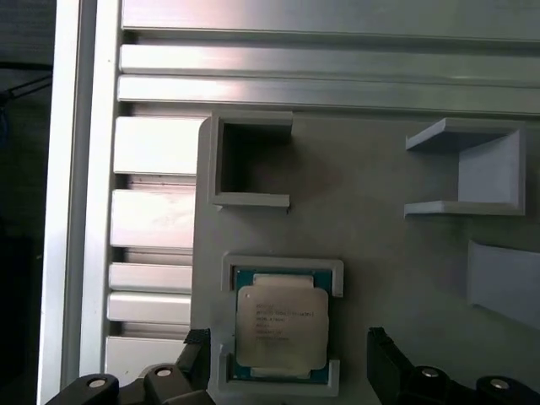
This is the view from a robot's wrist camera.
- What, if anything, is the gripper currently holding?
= Nothing
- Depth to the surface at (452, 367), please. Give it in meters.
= 0.169
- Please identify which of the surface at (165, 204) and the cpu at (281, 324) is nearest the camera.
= cpu at (281, 324)
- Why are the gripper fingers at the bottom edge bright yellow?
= They are black, not yellow.
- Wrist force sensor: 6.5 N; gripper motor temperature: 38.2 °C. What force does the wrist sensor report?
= The wrist force sensor reports 6.5 N.
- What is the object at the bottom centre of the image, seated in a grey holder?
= A computer processor (CPU)
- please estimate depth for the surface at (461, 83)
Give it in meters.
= 0.179
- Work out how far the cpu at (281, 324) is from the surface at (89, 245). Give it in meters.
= 0.112
